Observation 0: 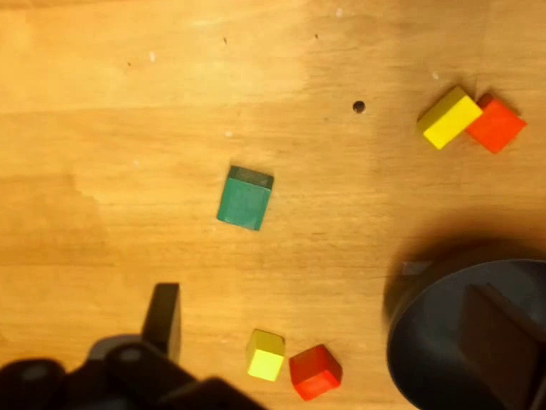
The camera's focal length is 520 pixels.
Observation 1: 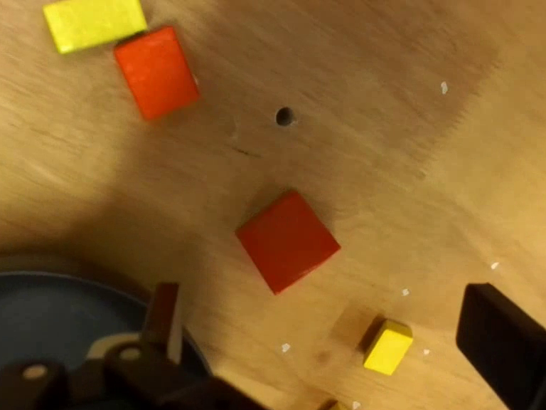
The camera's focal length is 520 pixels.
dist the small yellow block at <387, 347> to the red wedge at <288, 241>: 10.2 cm.
